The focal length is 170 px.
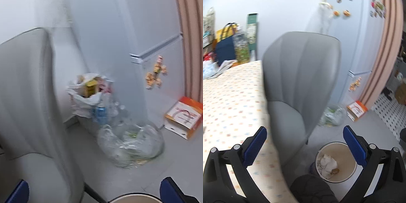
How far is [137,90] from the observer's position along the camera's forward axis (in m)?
0.96

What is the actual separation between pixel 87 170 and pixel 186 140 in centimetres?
67.9

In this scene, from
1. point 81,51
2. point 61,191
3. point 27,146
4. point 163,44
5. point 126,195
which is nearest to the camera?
point 126,195

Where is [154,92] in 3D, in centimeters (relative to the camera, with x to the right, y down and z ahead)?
(30.0, -5.8, 96.5)

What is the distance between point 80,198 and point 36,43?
1.620 feet

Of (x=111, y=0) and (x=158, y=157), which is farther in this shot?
(x=158, y=157)

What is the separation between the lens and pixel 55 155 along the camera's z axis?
42.4 cm

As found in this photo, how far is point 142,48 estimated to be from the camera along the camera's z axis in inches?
31.27

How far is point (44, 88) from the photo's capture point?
0.37 meters

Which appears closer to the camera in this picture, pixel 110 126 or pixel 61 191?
pixel 61 191

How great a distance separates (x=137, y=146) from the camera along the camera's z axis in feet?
2.89

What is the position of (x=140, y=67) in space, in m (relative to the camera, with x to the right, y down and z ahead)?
(0.189, -0.171, 0.834)

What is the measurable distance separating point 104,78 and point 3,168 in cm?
80.4

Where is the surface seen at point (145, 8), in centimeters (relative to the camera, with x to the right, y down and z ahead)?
(21.0, -44.8, 72.8)

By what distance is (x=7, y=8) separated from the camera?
0.84 m

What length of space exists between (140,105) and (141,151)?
0.27 metres

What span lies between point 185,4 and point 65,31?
787 millimetres

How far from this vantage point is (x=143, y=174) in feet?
3.02

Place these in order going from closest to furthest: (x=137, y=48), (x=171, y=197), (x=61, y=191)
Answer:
1. (x=171, y=197)
2. (x=61, y=191)
3. (x=137, y=48)

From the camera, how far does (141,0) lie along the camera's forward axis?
0.69 metres

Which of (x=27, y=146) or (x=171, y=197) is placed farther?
(x=27, y=146)

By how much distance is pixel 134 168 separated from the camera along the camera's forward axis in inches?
38.42

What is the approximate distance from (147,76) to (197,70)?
0.43 m
